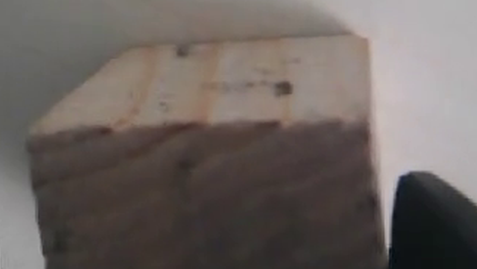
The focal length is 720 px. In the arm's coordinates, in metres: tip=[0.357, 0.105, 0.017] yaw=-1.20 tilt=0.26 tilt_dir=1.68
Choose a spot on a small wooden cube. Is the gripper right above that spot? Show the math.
Small wooden cube: at (204, 174)
Going straight down, the gripper lands at: (193, 231)
Offset right in the image ≈ 0.005 m
Offset up in the image ≈ 0.018 m
Image right, in the arm's axes = (cos(yaw), sin(yaw)) = (cos(-1.20), sin(-1.20)) = (0.362, -0.932)
Image up, in the arm's axes = (-sin(yaw), cos(yaw)) = (0.932, 0.362)
Move = offset right × image right + offset up × image up = 0.005 × (0.362, -0.932) + 0.018 × (0.932, 0.362) = (0.019, 0.002) m
New position = tip + move = (0.357, 0.105) + (0.019, 0.002) = (0.376, 0.107) m
Distance to move = √(0.019² + 0.002²) = 0.019 m
Lined up (within 0.02 m)? 0.019 < 0.02, so yes
